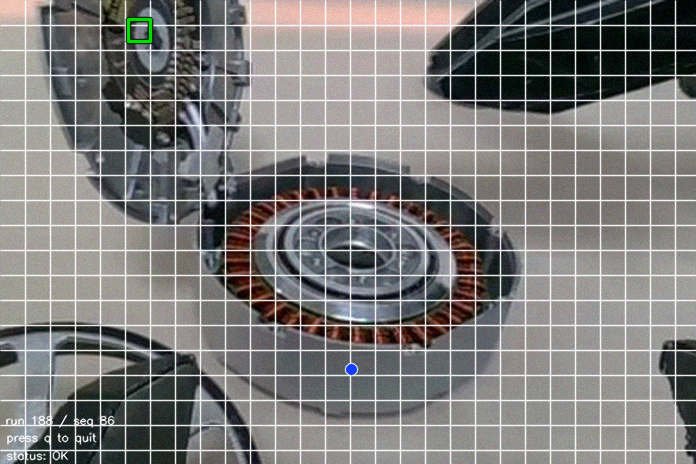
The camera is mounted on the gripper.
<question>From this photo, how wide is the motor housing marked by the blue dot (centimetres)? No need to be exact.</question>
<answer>8 cm.</answer>
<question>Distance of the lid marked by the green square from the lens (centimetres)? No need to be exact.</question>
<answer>16 cm.</answer>
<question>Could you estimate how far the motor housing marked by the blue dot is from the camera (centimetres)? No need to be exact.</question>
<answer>17 cm.</answer>
